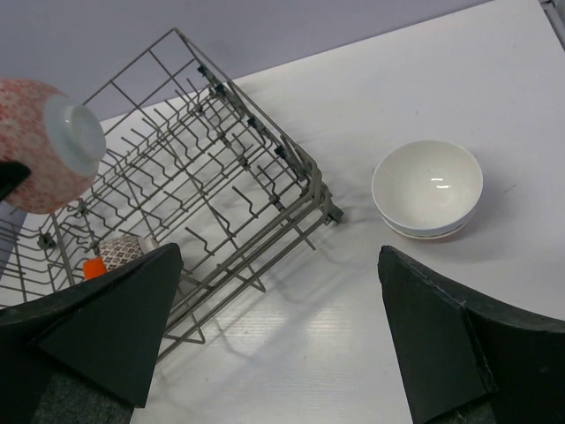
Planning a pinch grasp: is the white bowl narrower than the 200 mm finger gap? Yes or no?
yes
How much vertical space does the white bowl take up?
It's 97 mm tall.
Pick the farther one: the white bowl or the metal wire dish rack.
Looks like the metal wire dish rack.
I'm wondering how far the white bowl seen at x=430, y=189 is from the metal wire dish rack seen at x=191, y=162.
~410 mm
